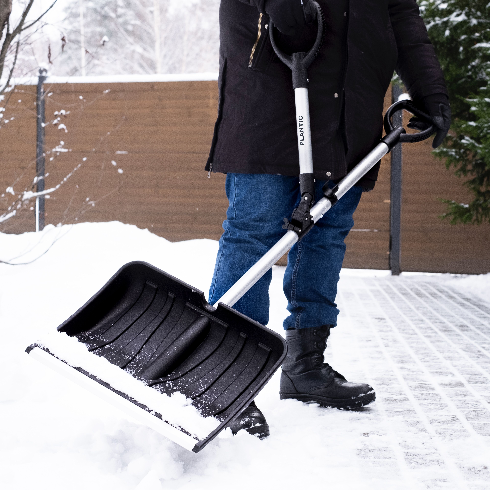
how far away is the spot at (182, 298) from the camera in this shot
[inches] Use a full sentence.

In this image, the depth of the spot at (182, 298) is roughly 81.5 inches.

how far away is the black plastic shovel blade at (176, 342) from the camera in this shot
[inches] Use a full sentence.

In this image, the depth of the black plastic shovel blade at (176, 342) is roughly 79.2 inches.

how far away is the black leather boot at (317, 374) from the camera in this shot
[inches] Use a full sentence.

In this image, the depth of the black leather boot at (317, 374) is roughly 93.1 inches.

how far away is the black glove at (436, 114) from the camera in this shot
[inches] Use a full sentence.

In this image, the depth of the black glove at (436, 114) is roughly 93.5 inches.

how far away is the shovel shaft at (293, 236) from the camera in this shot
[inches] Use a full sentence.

In this image, the depth of the shovel shaft at (293, 236) is roughly 83.0 inches.

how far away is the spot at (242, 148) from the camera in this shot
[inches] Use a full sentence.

In this image, the depth of the spot at (242, 148) is roughly 86.8 inches.

